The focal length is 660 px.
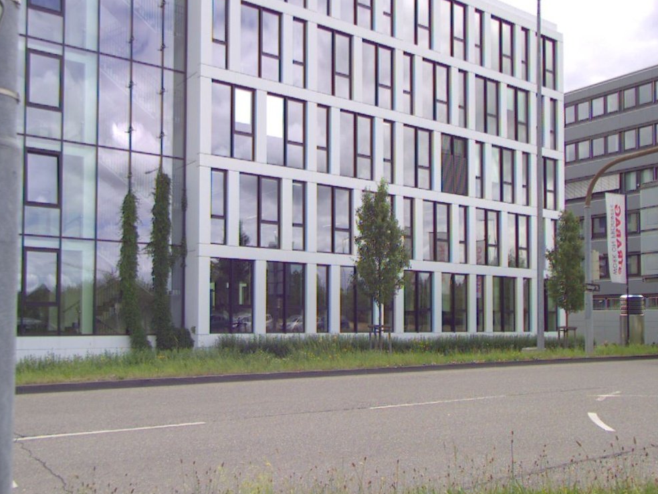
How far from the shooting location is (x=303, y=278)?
29.3m

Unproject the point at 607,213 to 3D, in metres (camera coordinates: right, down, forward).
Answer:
(13.04, -1.46, 32.68)

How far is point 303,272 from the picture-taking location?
29371 mm

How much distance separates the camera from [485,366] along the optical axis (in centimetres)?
1541

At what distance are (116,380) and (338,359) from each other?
510 centimetres

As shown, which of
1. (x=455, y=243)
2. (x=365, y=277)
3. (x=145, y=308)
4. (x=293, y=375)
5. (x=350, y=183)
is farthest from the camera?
(x=455, y=243)

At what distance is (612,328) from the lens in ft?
160

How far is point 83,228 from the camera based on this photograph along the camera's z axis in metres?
24.7

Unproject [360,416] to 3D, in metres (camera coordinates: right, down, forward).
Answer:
(0.41, 2.17, 8.73)

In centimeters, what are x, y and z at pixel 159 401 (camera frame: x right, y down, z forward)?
(-244, 214, 918)

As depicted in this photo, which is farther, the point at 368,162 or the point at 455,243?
the point at 455,243

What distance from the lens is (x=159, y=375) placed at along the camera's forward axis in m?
11.4

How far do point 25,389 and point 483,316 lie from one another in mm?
29935

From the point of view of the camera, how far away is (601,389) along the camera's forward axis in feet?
40.2

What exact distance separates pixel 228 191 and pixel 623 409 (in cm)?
1963

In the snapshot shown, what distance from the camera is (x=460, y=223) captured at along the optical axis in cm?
3652

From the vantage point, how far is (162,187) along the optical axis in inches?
1035

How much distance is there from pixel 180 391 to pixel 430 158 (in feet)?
87.1

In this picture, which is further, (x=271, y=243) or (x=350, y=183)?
(x=350, y=183)

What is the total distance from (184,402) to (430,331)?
25804mm

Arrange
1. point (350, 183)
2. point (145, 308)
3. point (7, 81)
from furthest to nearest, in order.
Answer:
1. point (350, 183)
2. point (145, 308)
3. point (7, 81)

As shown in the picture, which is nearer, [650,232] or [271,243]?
[650,232]

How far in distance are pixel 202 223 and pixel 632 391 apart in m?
17.9
